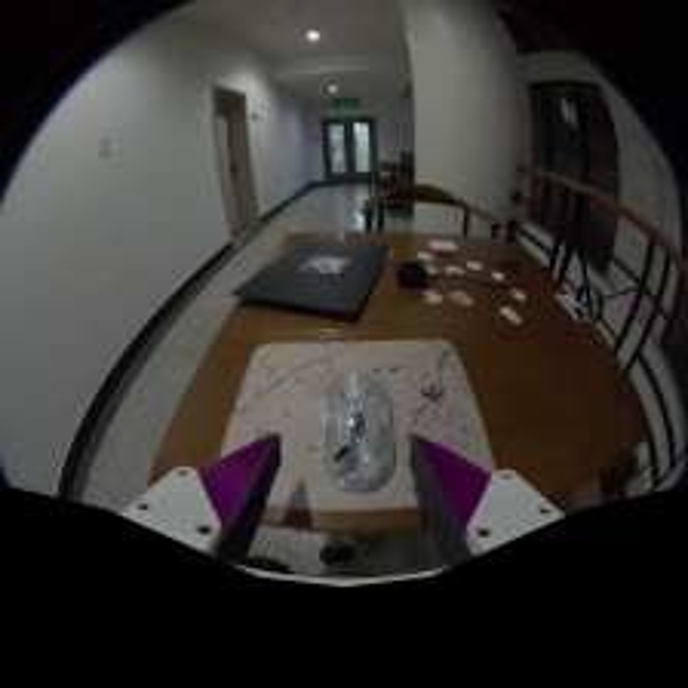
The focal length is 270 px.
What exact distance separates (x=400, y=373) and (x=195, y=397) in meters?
0.254

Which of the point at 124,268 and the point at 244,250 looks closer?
the point at 124,268

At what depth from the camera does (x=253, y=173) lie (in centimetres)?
301.5

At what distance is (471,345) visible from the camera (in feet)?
1.122

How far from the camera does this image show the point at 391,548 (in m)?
0.715

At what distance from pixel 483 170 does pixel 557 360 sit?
1440 mm

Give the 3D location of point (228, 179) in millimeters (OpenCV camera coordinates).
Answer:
(-1519, -2146, 2807)

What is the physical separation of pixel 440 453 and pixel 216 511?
0.111 m

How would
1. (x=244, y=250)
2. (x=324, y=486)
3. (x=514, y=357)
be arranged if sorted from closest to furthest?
(x=324, y=486)
(x=514, y=357)
(x=244, y=250)

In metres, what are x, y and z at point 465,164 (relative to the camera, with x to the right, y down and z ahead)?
(0.718, -1.061, 1.208)

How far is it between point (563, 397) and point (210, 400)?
1.466ft

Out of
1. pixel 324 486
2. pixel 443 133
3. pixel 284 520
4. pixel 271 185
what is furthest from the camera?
pixel 271 185

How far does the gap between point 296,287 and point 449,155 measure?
4.900ft

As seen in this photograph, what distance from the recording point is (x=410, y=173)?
171.43 inches

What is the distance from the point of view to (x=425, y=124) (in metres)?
1.230

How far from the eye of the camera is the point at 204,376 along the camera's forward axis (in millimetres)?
319

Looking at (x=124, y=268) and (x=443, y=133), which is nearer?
(x=443, y=133)

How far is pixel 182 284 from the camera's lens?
197.5cm

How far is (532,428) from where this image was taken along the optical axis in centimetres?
23.2

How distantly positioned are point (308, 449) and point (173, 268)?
7.232 feet

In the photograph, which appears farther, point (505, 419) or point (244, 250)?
point (244, 250)

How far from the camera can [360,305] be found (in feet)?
1.323

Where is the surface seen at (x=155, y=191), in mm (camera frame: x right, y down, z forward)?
(-1416, -1129, 1365)
